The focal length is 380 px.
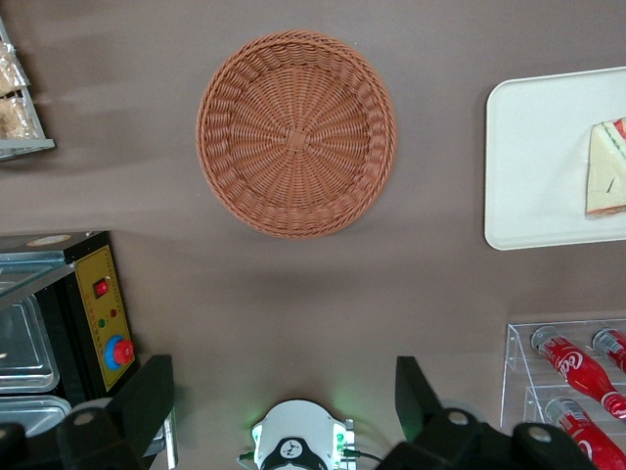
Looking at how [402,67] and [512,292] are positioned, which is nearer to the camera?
[402,67]

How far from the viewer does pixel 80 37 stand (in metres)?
0.577

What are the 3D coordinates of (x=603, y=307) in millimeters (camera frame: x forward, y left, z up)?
(661, -505, -119)

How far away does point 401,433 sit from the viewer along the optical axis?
0.757 meters

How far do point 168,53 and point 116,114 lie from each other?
129mm

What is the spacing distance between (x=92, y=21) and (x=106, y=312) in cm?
45.7

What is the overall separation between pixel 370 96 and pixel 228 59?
0.204 m

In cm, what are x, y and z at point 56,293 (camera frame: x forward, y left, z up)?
(54.9, 37.8, -7.7)

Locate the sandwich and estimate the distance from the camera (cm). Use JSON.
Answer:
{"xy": [608, 168], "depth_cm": 58.1}

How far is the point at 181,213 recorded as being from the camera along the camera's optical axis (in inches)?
25.53

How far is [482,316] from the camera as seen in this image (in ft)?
2.219

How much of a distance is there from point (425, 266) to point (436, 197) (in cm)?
12.1

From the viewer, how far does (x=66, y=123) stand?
0.614 metres

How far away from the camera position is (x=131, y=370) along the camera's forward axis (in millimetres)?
702

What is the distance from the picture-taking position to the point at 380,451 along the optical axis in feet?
2.533

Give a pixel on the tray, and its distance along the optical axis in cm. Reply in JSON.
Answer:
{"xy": [533, 157], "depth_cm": 59.2}

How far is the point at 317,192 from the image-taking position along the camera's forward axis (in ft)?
2.011

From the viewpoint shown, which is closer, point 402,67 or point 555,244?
point 402,67

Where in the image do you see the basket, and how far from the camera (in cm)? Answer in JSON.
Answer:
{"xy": [296, 134], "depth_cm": 58.9}
